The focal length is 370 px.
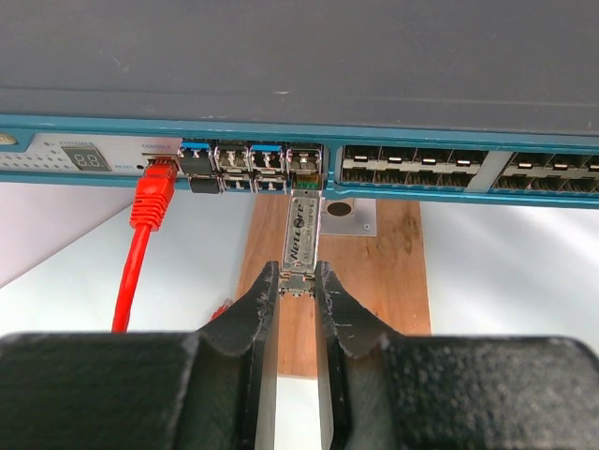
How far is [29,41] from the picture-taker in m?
0.174

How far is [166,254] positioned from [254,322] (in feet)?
1.358

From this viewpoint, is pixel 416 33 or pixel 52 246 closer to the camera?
pixel 416 33

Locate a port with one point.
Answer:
(301, 173)

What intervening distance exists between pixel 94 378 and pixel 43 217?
507mm

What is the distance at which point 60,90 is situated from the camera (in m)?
0.156

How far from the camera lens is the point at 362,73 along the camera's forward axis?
156mm

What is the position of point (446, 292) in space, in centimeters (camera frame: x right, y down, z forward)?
(16.8, 7.5, 42.5)

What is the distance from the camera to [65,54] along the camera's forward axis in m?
0.169

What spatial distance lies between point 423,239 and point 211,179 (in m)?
0.351

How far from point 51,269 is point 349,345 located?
1.684 feet

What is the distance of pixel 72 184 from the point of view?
7.13 inches

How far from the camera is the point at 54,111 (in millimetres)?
149

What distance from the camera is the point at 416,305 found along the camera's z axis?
1.339 ft

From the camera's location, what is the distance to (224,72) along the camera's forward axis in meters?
0.159

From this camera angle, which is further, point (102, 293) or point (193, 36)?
point (102, 293)

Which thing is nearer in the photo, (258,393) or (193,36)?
(258,393)

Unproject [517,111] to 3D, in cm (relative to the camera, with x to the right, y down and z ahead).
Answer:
(8.4, -4.6, 14.2)
